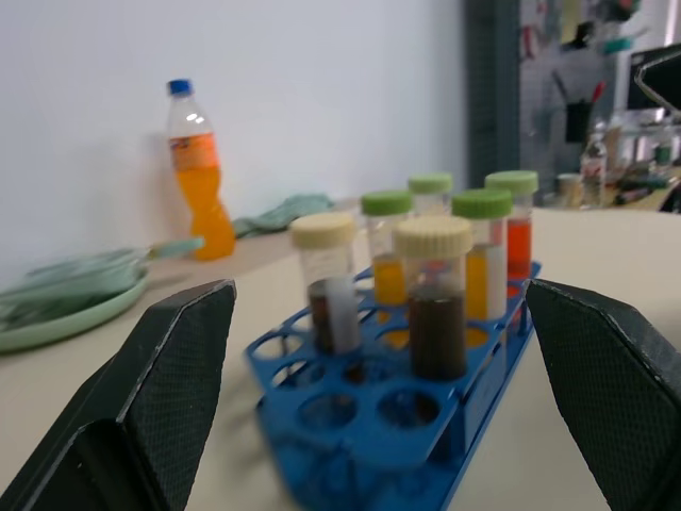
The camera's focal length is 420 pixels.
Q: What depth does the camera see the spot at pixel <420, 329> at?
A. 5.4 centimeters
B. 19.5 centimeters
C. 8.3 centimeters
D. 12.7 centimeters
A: B
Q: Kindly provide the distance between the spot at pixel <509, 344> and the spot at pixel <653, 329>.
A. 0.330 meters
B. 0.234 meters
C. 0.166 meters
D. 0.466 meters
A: B
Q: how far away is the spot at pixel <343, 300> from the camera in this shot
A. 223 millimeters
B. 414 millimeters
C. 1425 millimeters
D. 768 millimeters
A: A
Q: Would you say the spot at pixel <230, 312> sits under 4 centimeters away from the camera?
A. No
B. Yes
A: A
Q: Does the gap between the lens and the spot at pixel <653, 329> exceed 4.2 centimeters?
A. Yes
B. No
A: A
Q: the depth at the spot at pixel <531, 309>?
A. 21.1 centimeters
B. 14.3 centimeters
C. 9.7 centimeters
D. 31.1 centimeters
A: C
